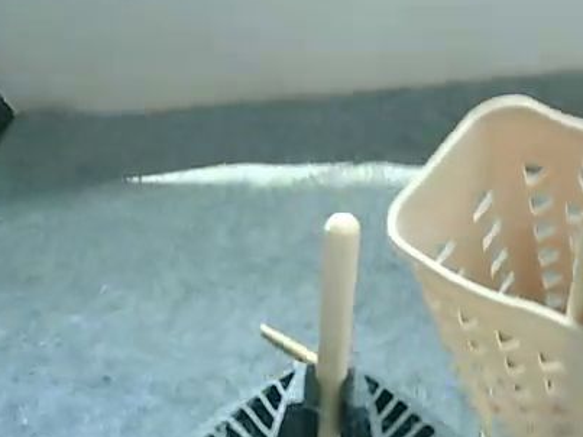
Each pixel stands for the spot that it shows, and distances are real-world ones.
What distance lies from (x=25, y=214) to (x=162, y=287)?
0.220 meters

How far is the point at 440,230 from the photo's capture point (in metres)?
0.235

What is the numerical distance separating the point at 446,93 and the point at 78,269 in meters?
0.326

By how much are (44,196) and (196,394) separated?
0.328 meters

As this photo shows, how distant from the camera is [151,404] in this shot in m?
0.414

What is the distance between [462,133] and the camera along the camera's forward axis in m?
0.229

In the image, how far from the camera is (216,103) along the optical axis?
65.1 cm

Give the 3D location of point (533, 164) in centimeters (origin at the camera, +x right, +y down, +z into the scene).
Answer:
(9.1, -2.1, 24.1)

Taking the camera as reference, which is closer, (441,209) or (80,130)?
(441,209)

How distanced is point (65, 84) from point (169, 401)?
1.432 feet

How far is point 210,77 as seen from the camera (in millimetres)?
637

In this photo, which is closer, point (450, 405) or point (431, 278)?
point (431, 278)

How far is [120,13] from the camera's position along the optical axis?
0.621m

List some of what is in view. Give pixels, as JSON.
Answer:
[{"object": "pale wooden chopstick", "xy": [334, 293]}]

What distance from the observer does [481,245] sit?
0.255 m

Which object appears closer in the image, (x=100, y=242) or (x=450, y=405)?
(x=450, y=405)

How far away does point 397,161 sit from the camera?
1.584ft

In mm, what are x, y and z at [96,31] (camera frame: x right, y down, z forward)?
(-180, -174, 650)
